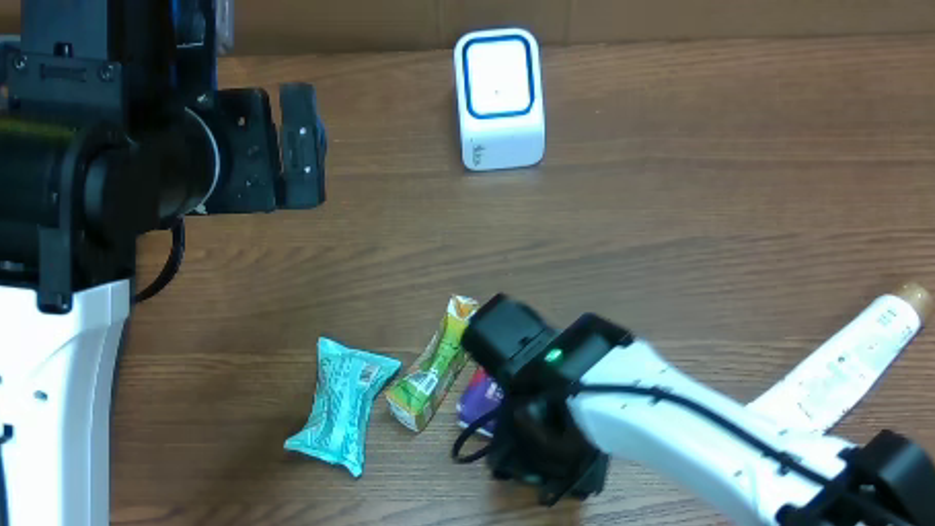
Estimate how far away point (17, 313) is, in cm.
35.4
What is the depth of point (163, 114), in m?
0.460
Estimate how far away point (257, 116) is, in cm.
50.6
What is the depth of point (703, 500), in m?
0.540
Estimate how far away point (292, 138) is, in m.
0.527
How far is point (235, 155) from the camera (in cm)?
51.4
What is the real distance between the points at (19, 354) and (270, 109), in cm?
21.5
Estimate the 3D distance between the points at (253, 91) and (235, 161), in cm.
3.9
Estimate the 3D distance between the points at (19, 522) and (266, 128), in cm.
24.4
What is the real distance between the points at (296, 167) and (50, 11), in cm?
17.1
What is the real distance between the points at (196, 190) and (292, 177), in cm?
7.3
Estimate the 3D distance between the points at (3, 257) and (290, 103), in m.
0.223
